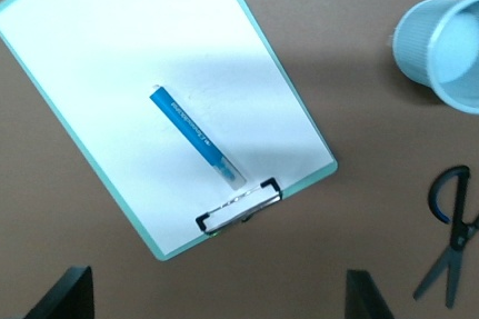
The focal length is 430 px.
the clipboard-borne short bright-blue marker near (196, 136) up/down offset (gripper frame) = up 1.7 centimeters
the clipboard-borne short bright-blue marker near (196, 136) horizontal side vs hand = left
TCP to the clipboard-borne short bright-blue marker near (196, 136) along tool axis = 26.6 centimeters
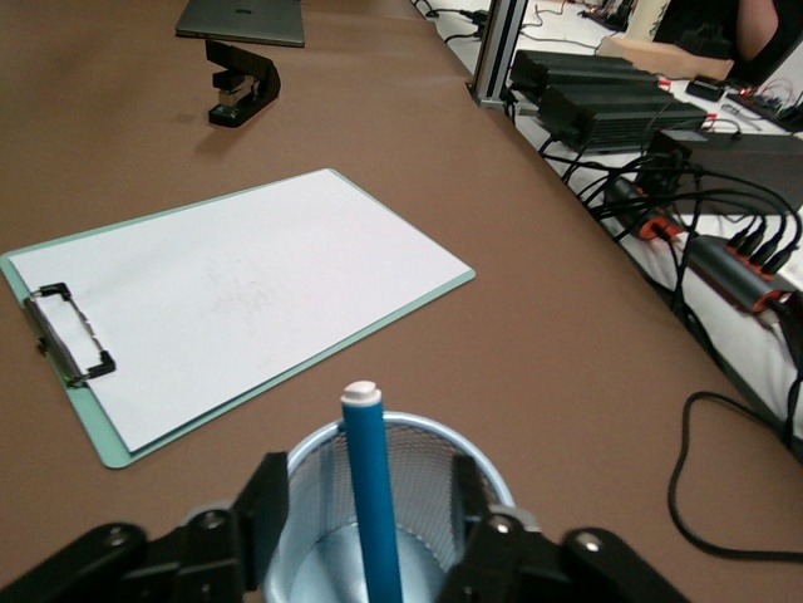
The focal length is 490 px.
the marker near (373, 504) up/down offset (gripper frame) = down 1.4 centimeters
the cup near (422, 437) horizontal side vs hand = right
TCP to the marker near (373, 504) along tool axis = 1.0 centimeters
